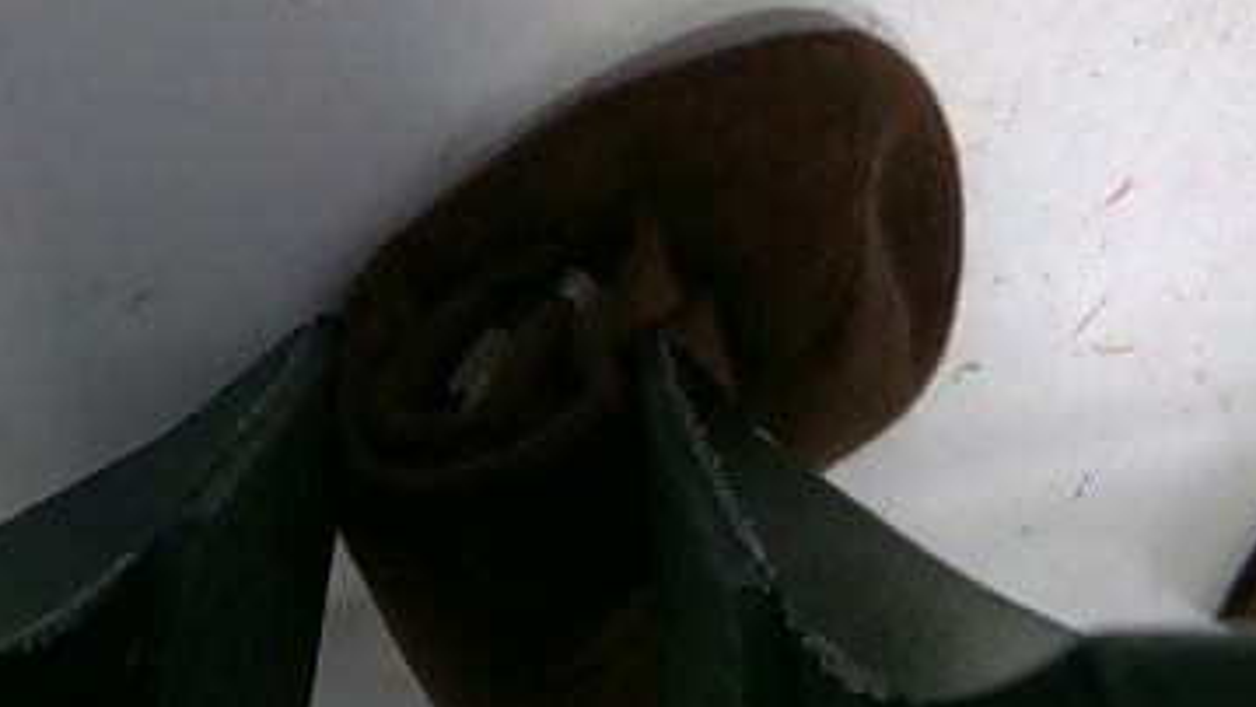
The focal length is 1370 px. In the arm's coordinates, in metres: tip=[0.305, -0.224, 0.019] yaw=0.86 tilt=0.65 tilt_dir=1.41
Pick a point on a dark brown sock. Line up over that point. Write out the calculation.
Dark brown sock: pixel (750, 204)
Going straight down, the gripper lands at: (486, 360)
Offset right in the image ≈ 0.036 m
Offset up in the image ≈ 0.009 m
Image right, in the arm's axes = (cos(yaw), sin(yaw)) = (cos(0.86), sin(0.86)) = (0.652, 0.758)
Image up, in the arm's axes = (-sin(yaw), cos(yaw)) = (-0.758, 0.652)
Move = offset right × image right + offset up × image up = 0.036 × (0.652, 0.758) + 0.009 × (-0.758, 0.652) = (0.017, 0.033) m
Goal = tip + move = (0.305, -0.224) + (0.017, 0.033) = (0.322, -0.191) m
Length of the move = √(0.017² + 0.033²) = 0.037 m
Already lined up (within 0.02 m)? 0.037 ≥ 0.02, so no
